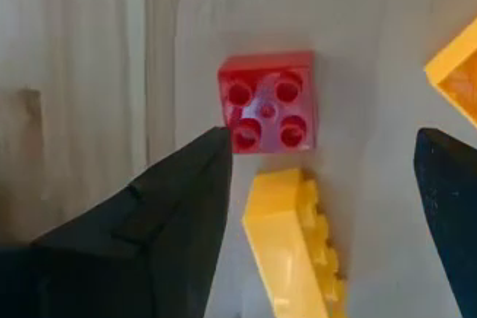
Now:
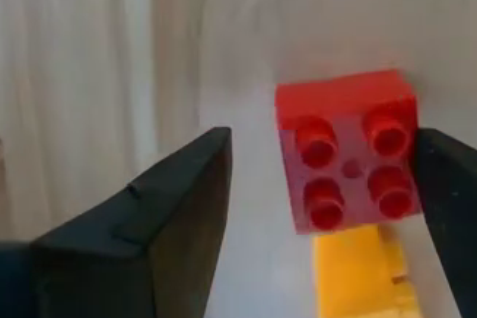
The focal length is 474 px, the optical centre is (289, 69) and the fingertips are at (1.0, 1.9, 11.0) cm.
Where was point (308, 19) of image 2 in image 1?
[248, 14]
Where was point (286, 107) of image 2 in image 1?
[227, 69]
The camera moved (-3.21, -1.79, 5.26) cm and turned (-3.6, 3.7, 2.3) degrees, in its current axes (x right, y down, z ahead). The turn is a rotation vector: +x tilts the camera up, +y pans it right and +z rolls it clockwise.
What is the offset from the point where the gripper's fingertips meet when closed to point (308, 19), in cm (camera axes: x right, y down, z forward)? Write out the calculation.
Same point in image 1: (248, 14)
Lens distortion: small
Corrected for the turn = (248, 14) rotated by (3.6, -3.7, -2.3) degrees = (214, -15)
Shift in x = 214 − 308 = -94 px
Pixels from centre = 214 − 289 = -75 px
Depth = (focal length × move right − pixels from centre × move ahead) / shift = (474 × (-3.21) − (-75) × 5.26) / (-94) = (-1521.54 − (-394.5)) / (-94) = -1127.04 / (-94) = 12.0 cm
Right of the camera = (x − centre x) × depth / focal length = (308 − 289) × 12.0 / 474 = 0.5 cm
Down from the camera = (y − centre y) × depth / focal length = (19 − 69) × 12.0 / 474 = -1.3 cm
Offset = (right, down, depth) − fingertips = (0.5, -1.3, 12.0) − (1.0, 1.9, 11.0) = (-0.5, -3.2, 1.0) cm
Between the fingers? no
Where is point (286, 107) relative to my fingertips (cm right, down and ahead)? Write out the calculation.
Same point in image 1: (227, 69)
Lens distortion: small
Corrected for the turn = (227, 69) rotated by (3.6, -3.7, -2.3) degrees = (195, 42)
Shift in x = 195 − 286 = -91 px
Pixels from centre = 195 − 289 = -94 px
Depth = (focal length × move right − pixels from centre × move ahead) / shift = (474 × (-3.21) − (-94) × 5.26) / (-91) = (-1521.54 − (-494.44)) / (-91) = -1027.1 / (-91) = 11.3 cm
Right of the camera = (x − centre x) × depth / focal length = (286 − 289) × 11.3 / 474 = -0.1 cm
Down from the camera = (y − centre y) × depth / focal length = (107 − 69) × 11.3 / 474 = 0.9 cm
Offset = (right, down, depth) − fingertips = (-0.1, 0.9, 11.3) − (1.0, 1.9, 11.0) = (-1.1, -1.0, 0.3) cm
Between the fingers? maybe
